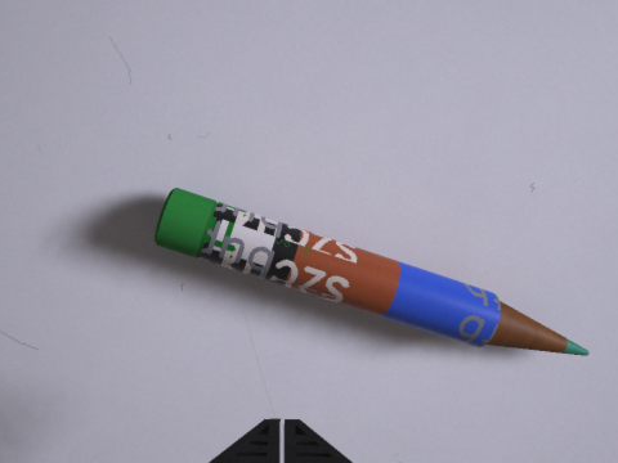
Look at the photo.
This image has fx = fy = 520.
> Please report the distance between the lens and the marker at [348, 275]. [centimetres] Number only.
15.8
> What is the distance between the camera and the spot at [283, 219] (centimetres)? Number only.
17.2
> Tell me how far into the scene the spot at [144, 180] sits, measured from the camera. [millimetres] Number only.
166
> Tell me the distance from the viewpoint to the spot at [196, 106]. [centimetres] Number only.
16.2
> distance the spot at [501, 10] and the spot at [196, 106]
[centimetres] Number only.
9.9
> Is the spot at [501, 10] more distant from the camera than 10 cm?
yep
